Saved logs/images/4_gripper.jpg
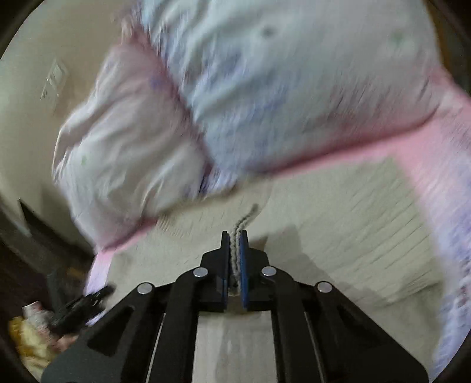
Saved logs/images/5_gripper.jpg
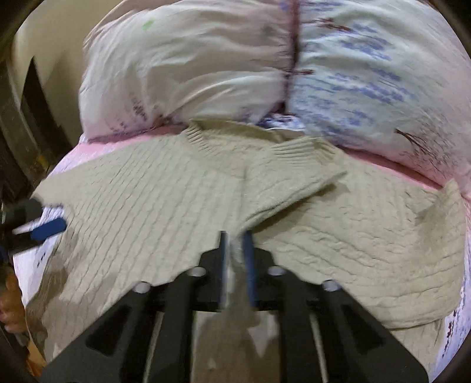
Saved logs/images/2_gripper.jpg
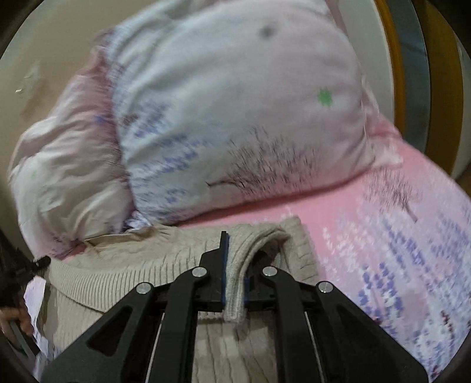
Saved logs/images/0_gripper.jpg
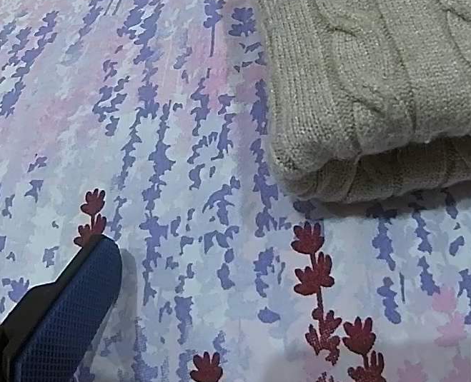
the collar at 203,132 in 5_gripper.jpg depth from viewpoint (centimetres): 24.2
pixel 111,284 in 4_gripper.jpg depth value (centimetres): 26.4
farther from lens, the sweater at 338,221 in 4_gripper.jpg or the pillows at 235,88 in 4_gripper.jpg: pillows
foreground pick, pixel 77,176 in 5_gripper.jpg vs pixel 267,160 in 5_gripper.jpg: pixel 267,160 in 5_gripper.jpg
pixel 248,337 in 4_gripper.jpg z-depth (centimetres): 10.3
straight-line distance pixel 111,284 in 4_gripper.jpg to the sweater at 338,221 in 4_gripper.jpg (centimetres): 39.0
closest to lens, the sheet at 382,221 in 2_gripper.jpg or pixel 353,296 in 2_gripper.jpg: pixel 353,296 in 2_gripper.jpg
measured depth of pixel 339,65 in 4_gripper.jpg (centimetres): 11.1
